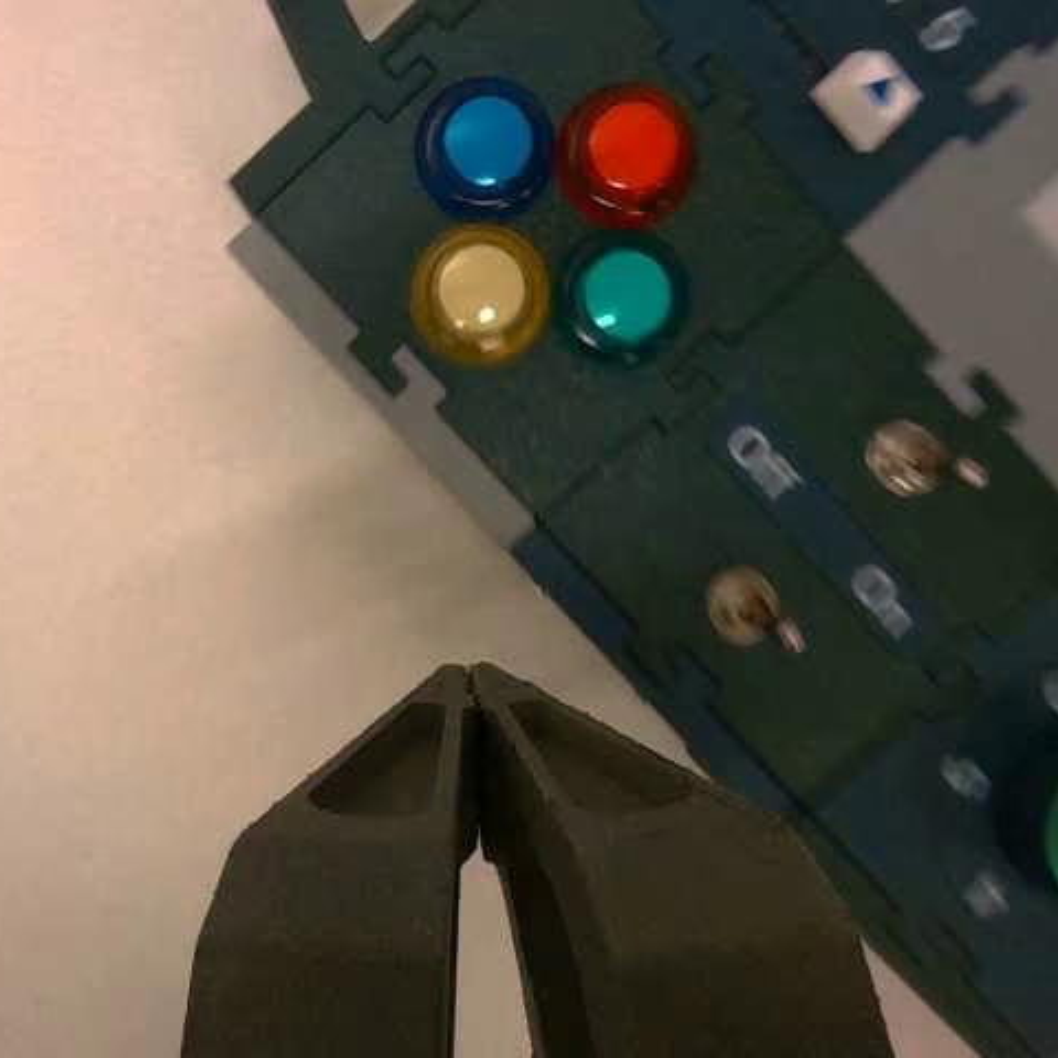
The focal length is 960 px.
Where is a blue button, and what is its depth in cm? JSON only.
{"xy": [490, 131], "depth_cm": 21.3}
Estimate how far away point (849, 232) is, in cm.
22.5
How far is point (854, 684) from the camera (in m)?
0.234
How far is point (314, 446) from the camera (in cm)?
26.4
